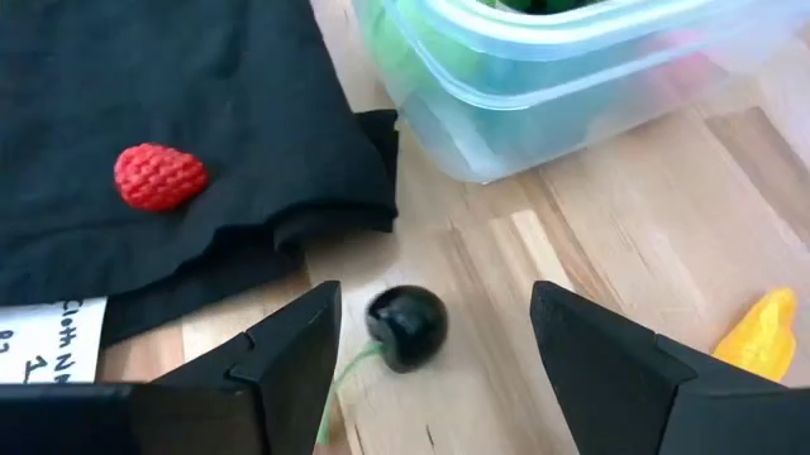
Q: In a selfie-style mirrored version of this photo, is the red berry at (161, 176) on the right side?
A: yes
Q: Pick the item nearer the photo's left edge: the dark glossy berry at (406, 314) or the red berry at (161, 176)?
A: the red berry
